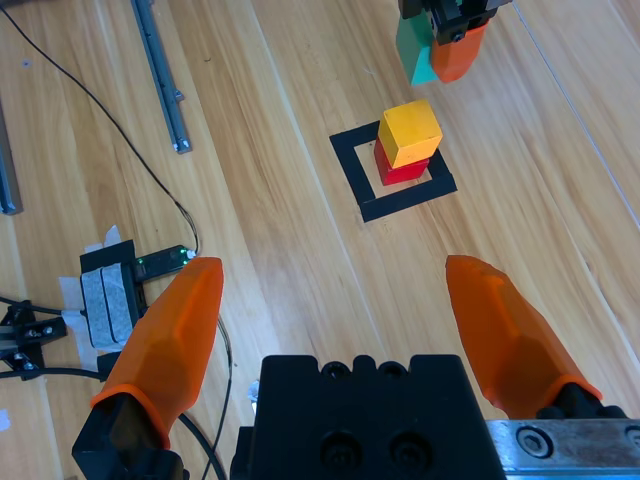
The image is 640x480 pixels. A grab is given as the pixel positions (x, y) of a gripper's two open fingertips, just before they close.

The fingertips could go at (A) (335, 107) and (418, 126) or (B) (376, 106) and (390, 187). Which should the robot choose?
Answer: B

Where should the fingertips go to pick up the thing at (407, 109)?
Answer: [[364, 130], [448, 154]]

